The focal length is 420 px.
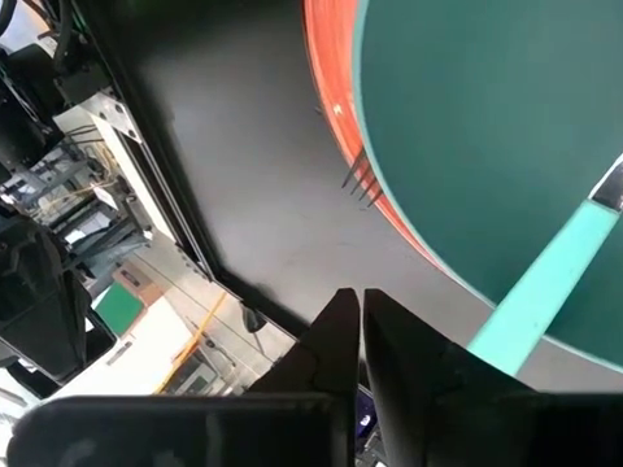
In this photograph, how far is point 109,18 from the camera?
1.125ft

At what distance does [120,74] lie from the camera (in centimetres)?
38.4

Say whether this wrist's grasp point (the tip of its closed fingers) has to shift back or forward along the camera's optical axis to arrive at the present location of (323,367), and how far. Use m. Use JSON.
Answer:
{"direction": "back", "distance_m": 0.044}

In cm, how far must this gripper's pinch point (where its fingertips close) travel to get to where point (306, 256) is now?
31.2

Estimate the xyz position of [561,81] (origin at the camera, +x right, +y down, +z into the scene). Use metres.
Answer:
(0.081, -0.050, 0.134)

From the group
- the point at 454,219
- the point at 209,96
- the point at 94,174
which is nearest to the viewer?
the point at 454,219

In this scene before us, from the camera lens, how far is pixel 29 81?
1.131 ft

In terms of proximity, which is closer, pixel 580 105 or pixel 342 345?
pixel 342 345

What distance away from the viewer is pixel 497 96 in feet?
0.449

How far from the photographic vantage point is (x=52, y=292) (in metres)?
0.202

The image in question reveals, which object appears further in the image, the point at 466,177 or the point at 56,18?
the point at 56,18

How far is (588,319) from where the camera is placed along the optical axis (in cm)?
15.0

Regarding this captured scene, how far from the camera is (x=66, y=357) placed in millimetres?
195

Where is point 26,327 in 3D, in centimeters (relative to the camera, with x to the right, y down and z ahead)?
(-13.1, 4.3, 19.5)

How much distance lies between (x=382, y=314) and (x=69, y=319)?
17.5cm

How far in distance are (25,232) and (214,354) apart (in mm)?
4920

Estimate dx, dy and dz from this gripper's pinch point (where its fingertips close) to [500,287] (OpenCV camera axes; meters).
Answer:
(0.058, 0.000, 0.048)

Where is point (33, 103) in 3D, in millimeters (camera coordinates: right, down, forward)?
(-228, -107, 348)

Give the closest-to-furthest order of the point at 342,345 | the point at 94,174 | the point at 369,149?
the point at 342,345 → the point at 369,149 → the point at 94,174

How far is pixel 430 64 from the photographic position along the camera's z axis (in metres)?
0.123

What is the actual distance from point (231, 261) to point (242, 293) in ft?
0.261

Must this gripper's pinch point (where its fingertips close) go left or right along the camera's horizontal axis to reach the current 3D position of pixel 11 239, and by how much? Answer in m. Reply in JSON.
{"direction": "left", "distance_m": 0.157}

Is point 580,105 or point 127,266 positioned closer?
point 580,105

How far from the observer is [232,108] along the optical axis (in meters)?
0.320

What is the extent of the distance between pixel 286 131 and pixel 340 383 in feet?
0.830

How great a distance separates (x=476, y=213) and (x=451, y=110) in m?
0.041

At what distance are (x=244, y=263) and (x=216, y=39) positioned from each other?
0.336 metres
